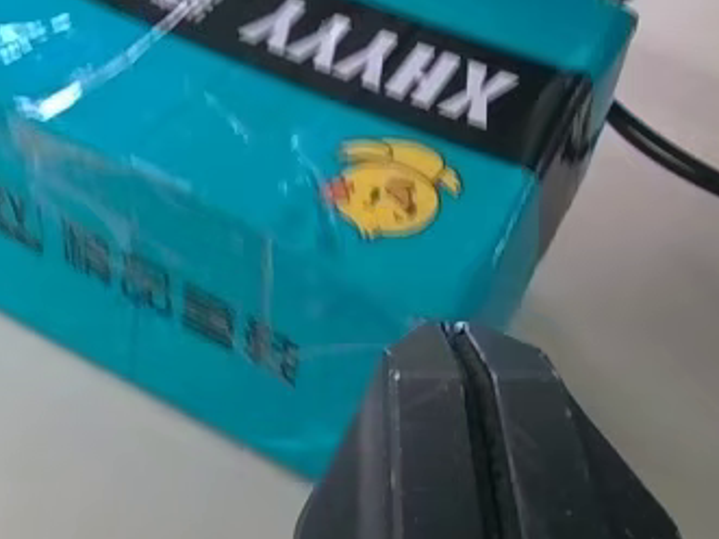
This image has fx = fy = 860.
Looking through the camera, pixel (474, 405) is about 7.3 cm away.
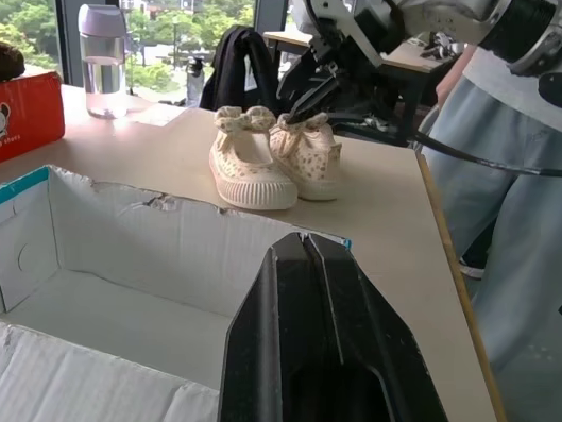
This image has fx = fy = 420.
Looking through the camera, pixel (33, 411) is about 12.6 cm away.
